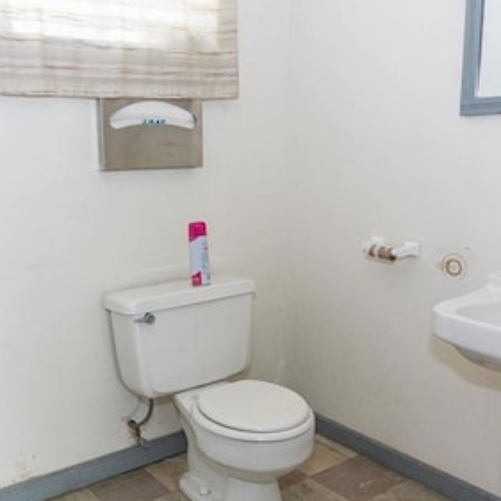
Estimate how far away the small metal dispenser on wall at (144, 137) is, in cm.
201.8
